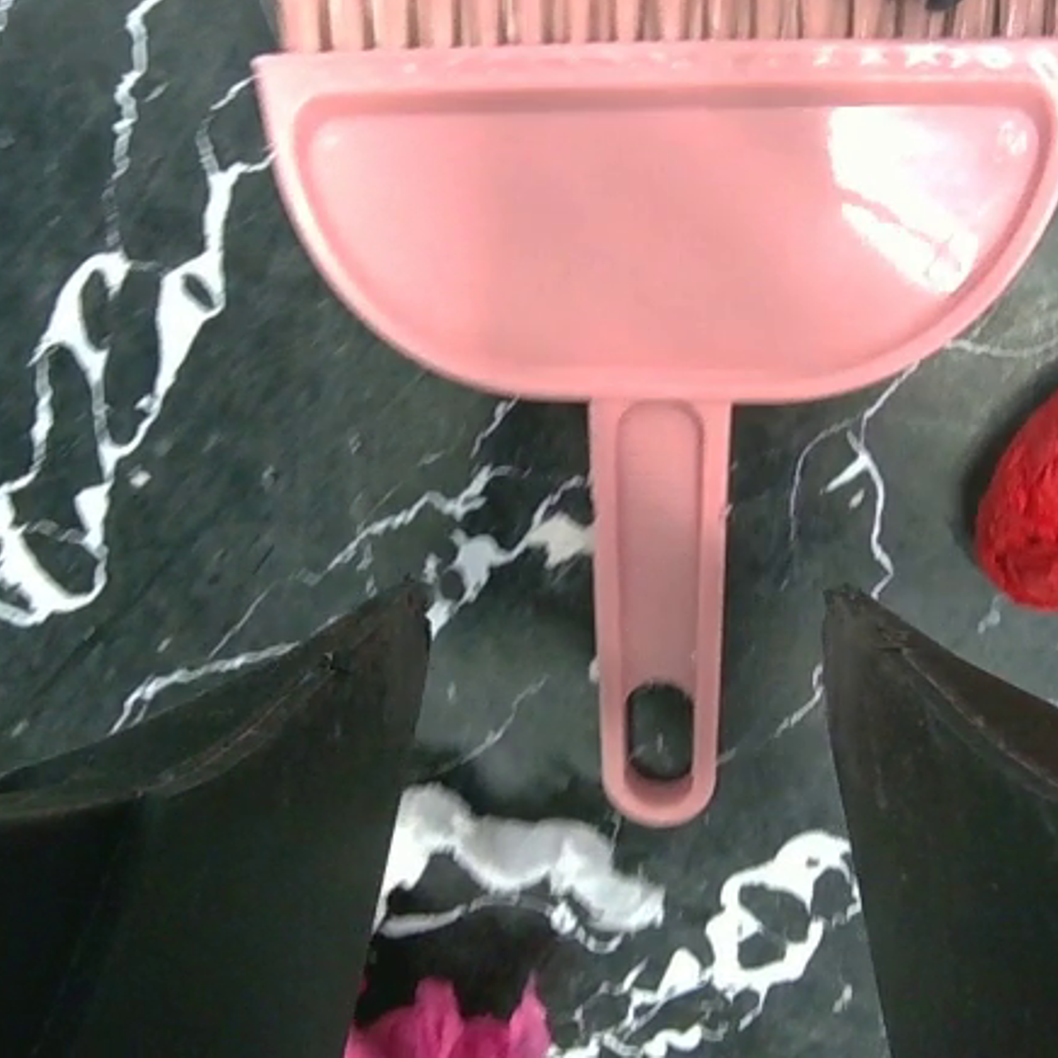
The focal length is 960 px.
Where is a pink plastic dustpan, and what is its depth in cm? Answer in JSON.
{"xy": [663, 234], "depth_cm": 14.6}
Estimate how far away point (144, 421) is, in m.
0.170
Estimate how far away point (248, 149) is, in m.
0.154
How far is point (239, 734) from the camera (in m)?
0.088
